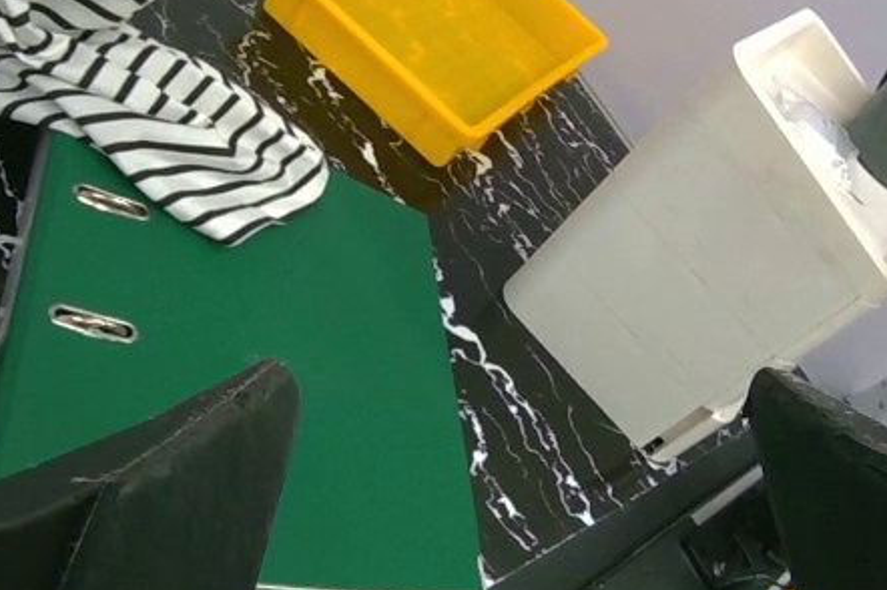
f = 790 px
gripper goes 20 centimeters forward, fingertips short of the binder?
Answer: No.
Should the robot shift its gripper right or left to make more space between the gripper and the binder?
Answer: right
